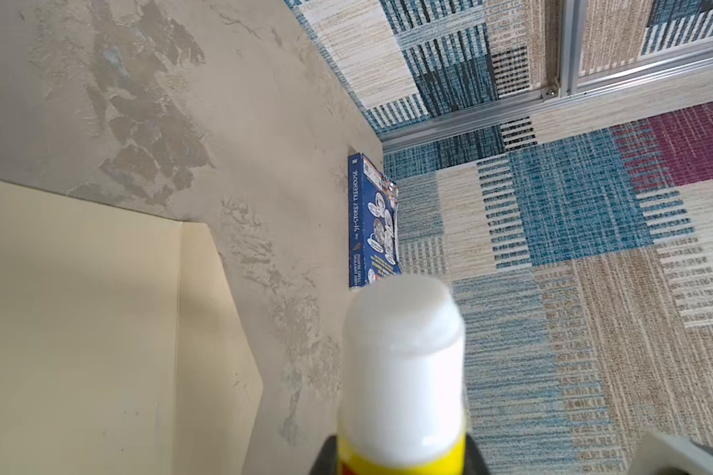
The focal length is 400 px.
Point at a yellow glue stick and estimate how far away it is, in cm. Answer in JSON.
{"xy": [405, 333], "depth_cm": 6.7}
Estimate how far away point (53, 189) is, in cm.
20.7
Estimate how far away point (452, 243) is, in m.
0.757
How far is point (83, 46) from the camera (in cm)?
23.9
